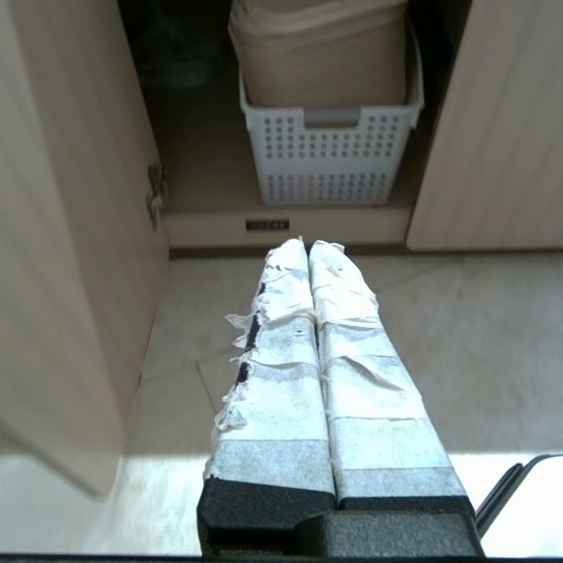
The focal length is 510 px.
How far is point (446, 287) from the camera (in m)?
0.868
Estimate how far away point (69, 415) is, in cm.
54.1
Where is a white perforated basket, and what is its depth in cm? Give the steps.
Position in the image: (328, 163)
Edges: (253, 152), (419, 114)
Apparent span = sqrt((419 - 253)^2 + (152 - 114)^2) = 170 px
Real span: about 24.6 cm
Distance = focal length * real span / apparent span = 510 * 24.6 / 170 = 73.8 cm
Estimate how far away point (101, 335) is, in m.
0.611
